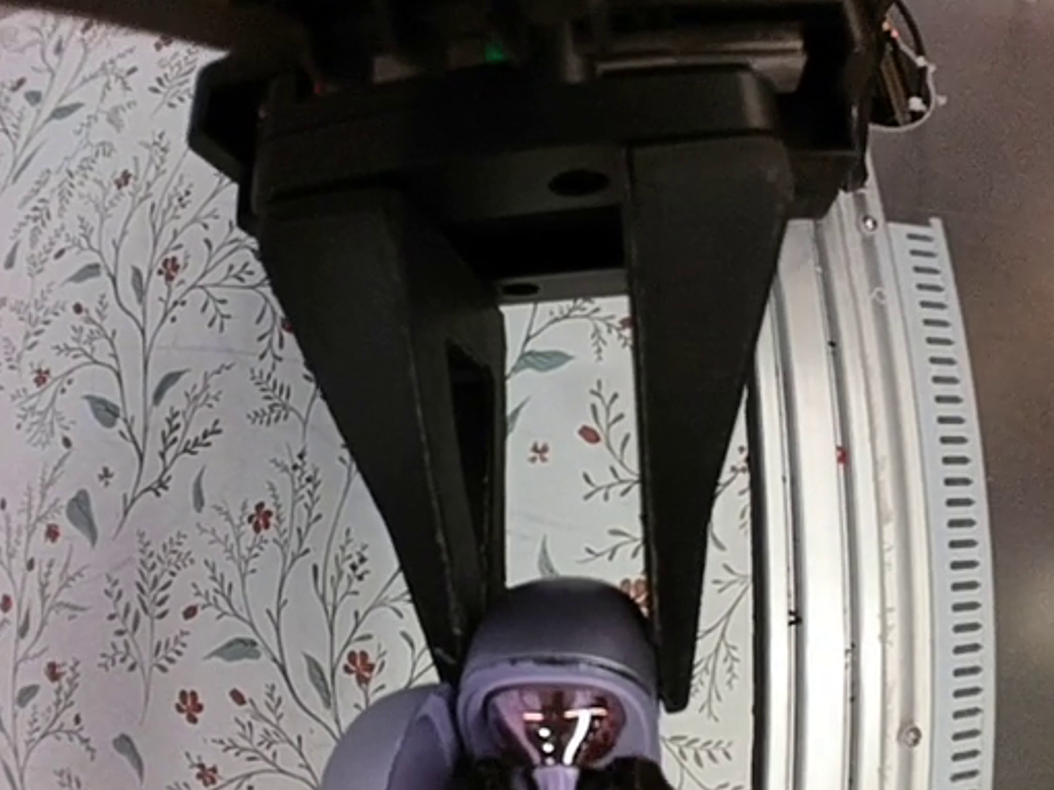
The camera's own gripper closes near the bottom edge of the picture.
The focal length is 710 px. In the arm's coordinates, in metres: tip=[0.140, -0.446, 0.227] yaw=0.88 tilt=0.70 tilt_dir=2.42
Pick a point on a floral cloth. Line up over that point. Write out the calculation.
Floral cloth: at (158, 596)
Going straight down, the gripper lands at: (564, 787)
Gap right in the image ~ -0.205 m
Gap up in the image ~ 0.025 m
Image right, in the arm's axes = (cos(yaw), sin(yaw)) = (cos(0.88), sin(0.88)) = (0.637, 0.771)
Image up, in the arm's axes = (-sin(yaw), cos(yaw)) = (-0.771, 0.637)
Move = gap right * image right + gap up * image up = -0.205 * (0.637, 0.771) + 0.025 * (-0.771, 0.637) = (-0.150, -0.142) m
Goal = tip + move = (0.140, -0.446) + (-0.150, -0.142) = (-0.010, -0.588) m
Length of the move = sqrt((-0.150)**2 + (-0.142)**2) = 0.207 m
Lined up before the move (within 0.02 m)? 0.207 >= 0.02, so no
